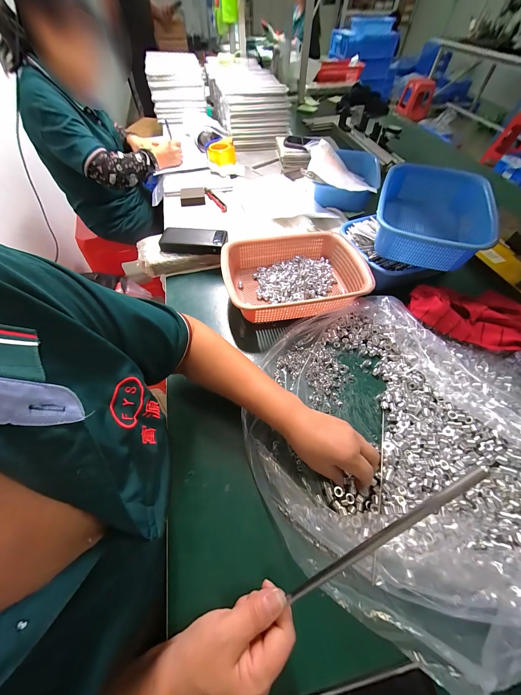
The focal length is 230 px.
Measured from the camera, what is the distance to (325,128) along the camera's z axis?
1.12m

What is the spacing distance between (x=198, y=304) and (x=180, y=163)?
66.8 cm

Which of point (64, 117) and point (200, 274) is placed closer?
point (200, 274)

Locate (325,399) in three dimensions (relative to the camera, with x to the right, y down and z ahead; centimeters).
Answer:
(11.3, 9.0, 40.7)

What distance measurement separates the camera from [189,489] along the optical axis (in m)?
0.33

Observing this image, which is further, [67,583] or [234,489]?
[234,489]

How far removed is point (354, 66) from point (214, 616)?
240.5 cm

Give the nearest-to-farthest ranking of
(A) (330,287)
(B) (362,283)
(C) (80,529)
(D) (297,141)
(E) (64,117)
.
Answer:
(C) (80,529), (B) (362,283), (A) (330,287), (E) (64,117), (D) (297,141)

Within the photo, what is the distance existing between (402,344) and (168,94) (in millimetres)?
1428

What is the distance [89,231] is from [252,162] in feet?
2.44

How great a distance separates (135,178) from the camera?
773 millimetres

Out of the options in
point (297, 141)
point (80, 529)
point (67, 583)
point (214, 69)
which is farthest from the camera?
point (214, 69)

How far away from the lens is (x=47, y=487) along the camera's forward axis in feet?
0.47

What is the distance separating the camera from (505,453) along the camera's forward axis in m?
0.33

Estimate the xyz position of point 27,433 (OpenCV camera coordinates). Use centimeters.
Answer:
(-13.5, 5.0, 13.6)

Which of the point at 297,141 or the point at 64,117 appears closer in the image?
the point at 64,117

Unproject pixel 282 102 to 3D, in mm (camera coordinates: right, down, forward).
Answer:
(86, -947, 905)

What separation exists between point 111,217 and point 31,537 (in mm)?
1134

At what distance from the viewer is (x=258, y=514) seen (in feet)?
1.02

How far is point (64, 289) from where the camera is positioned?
0.19 m

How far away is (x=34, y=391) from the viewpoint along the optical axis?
0.14m

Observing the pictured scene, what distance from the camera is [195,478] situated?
343 mm

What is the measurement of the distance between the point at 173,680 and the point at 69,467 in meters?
0.22
